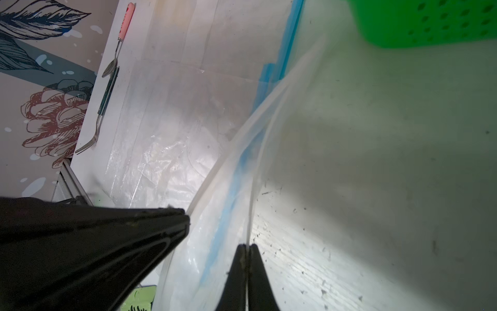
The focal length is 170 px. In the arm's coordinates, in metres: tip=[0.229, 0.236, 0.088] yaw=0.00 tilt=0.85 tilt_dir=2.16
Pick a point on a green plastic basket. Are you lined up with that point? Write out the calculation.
Green plastic basket: at (394, 23)
Spot straight below the gripper: (293, 230)
Error right in the image ≈ 0.082 m
Error up in the image ≈ 0.122 m
Image right, in the arm's axes = (cos(yaw), sin(yaw)) = (cos(0.00), sin(0.00)) = (1.000, 0.000)
Image up, in the arm's axes = (-sin(yaw), cos(yaw)) = (0.000, 1.000)
Move = error right · image right + error up · image up = 0.082 · (1.000, 0.000) + 0.122 · (0.000, 1.000) = (0.082, 0.122) m
New position = tip + move = (0.229, 0.236) + (0.082, 0.122) = (0.311, 0.358) m
Distance to move = √(0.082² + 0.122²) = 0.147 m
Lined up (within 0.02 m)? 0.147 ≥ 0.02, so no
